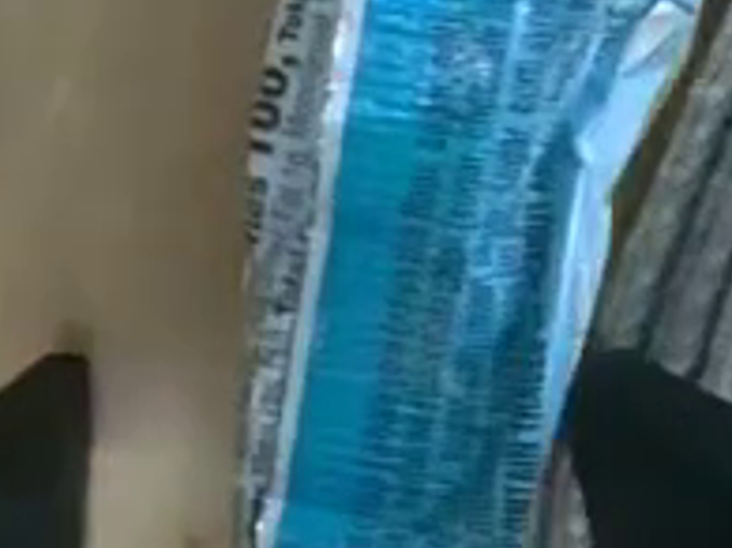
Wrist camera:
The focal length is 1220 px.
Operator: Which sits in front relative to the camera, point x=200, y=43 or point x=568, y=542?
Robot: point x=200, y=43
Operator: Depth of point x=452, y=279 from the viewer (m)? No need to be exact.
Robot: 0.09
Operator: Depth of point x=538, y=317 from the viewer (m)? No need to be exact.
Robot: 0.09
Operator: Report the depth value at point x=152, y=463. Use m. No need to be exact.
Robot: 0.11
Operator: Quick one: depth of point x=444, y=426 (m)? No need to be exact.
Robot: 0.09
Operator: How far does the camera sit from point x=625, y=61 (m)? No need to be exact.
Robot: 0.09
